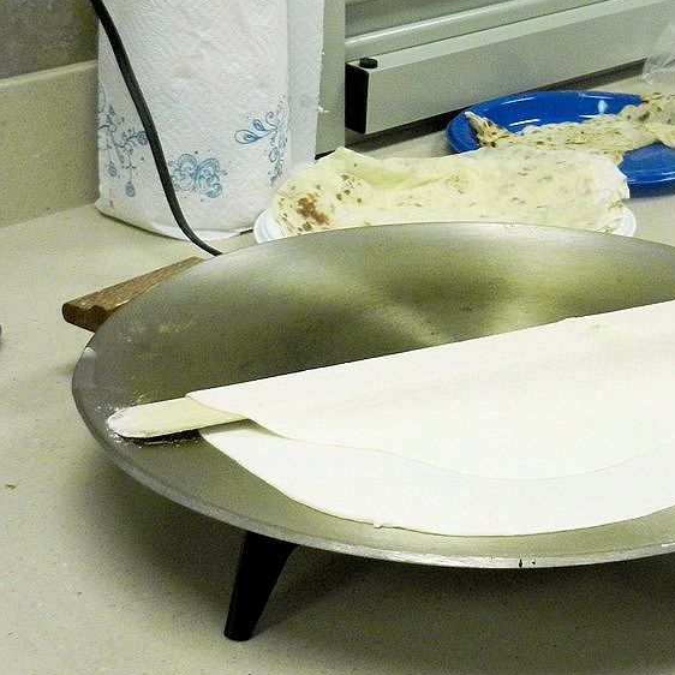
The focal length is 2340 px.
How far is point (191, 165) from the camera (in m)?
1.455
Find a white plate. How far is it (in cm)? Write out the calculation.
Location: (276, 233)
Edges: (250, 230), (633, 225)
Apparent size = sqrt((633 - 250)**2 + (230 - 225)**2) = 383 px
Physical size ~ 23.9 cm
Depth = focal length * physical size / apparent size = 2340 * 23.9 / 383 = 146.0 cm
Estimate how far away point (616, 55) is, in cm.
182.0
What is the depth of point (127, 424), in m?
1.111
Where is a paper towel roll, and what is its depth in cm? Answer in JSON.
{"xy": [213, 6], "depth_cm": 142.0}
